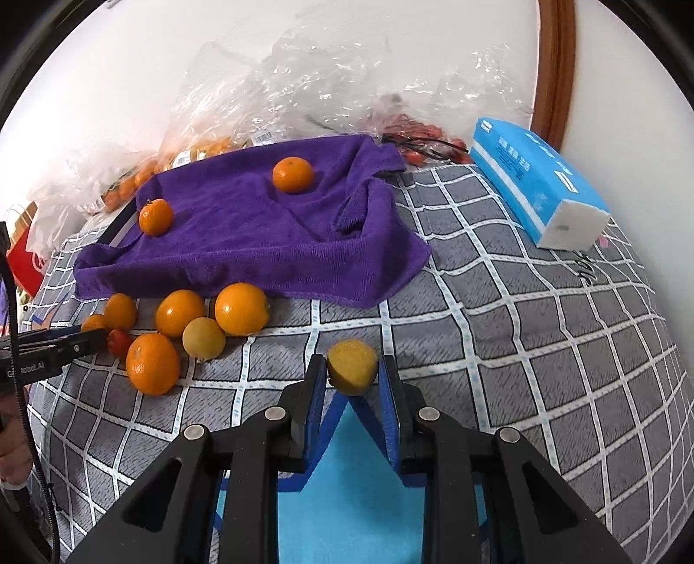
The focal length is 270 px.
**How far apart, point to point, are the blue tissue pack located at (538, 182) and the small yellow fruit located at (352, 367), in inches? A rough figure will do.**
approx 8in

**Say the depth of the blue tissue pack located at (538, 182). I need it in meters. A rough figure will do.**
It's about 0.16m away.

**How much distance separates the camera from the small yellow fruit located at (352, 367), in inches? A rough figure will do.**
That's 4in.

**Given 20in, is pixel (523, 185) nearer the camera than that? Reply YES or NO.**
YES

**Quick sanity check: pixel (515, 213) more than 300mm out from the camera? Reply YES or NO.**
NO

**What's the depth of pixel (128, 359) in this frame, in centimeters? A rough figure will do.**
I'd estimate 12cm.

